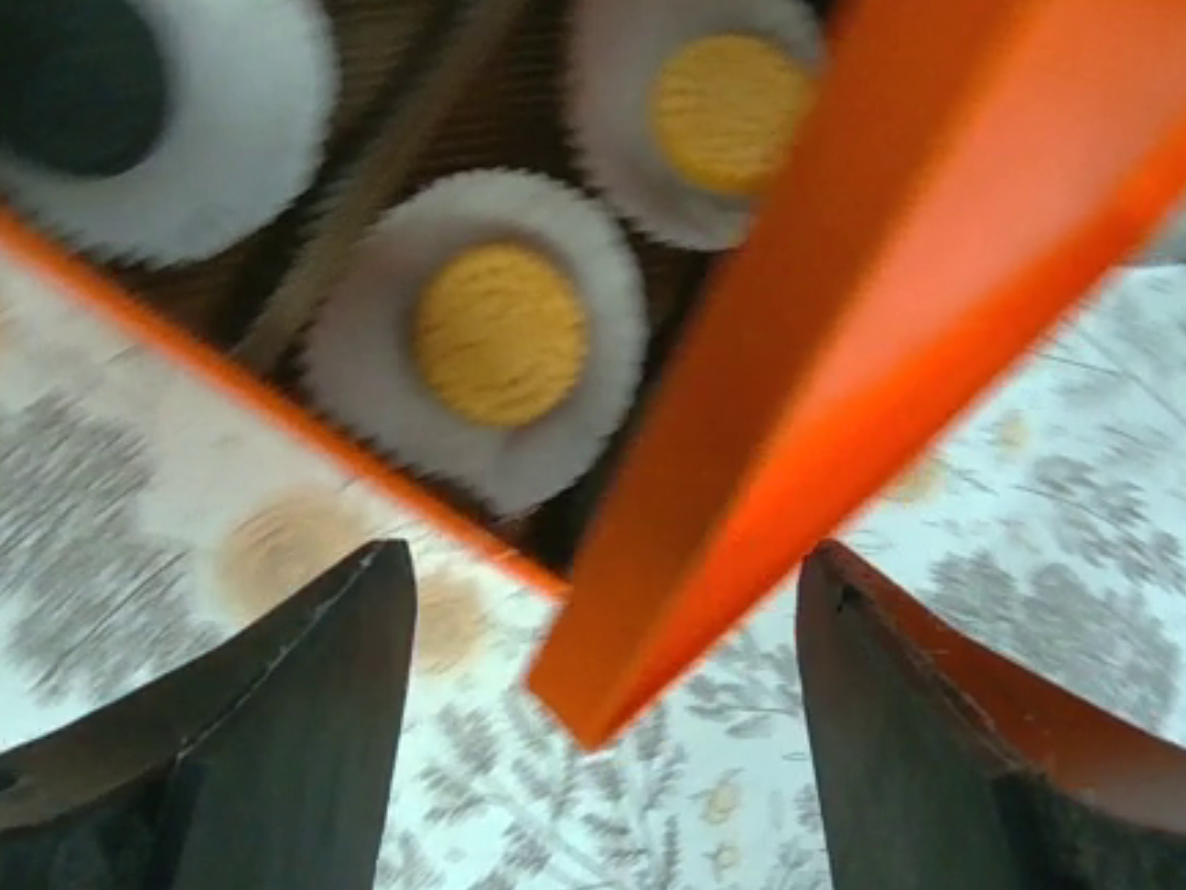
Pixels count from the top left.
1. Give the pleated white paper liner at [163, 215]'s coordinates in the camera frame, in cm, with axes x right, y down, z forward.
(-10.4, -4.8, 27.6)
